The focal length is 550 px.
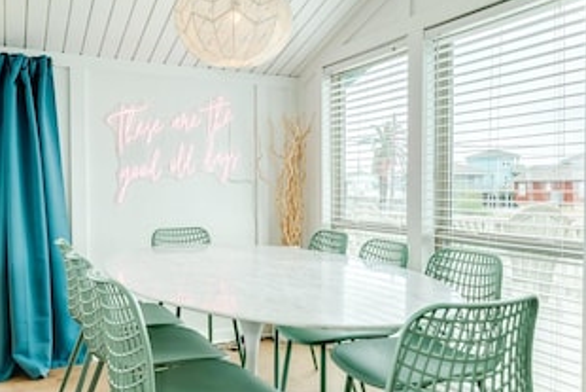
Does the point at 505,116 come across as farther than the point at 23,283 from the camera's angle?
No

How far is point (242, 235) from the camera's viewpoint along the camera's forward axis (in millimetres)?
4107

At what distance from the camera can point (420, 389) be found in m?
1.20

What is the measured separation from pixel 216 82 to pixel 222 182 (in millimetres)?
725

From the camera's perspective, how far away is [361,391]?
106 inches

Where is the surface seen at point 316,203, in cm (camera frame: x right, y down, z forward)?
(17, 5, 402)

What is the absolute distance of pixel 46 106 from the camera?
3340 millimetres

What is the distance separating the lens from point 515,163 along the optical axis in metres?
2.50

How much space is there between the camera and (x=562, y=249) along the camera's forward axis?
2298 millimetres

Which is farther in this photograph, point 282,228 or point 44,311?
point 282,228

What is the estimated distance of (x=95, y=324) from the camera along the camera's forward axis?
5.61ft

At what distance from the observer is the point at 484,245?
8.76 ft

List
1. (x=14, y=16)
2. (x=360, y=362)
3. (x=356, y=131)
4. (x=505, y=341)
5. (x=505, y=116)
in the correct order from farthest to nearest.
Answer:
1. (x=356, y=131)
2. (x=14, y=16)
3. (x=505, y=116)
4. (x=360, y=362)
5. (x=505, y=341)

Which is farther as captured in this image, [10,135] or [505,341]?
[10,135]

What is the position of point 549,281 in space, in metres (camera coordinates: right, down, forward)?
(1.11, 0.37, 2.38)

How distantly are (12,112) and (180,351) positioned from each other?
6.44 ft

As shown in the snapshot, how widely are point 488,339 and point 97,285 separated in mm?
1016

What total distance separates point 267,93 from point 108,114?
3.84 ft

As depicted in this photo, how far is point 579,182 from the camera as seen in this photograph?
2215 millimetres

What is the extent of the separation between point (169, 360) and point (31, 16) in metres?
2.19

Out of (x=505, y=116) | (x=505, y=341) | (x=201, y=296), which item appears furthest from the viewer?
(x=505, y=116)

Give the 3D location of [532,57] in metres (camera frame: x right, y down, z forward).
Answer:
(1.04, -0.60, 2.40)

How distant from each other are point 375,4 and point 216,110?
134cm
